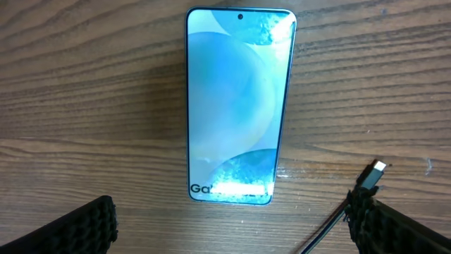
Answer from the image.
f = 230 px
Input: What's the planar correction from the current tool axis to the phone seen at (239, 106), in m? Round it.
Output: right by 0.01, then up by 0.01
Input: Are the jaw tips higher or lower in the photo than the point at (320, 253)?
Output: higher
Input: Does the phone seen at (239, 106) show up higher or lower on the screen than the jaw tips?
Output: higher
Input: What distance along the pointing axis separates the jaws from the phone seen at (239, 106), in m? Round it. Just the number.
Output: 0.09
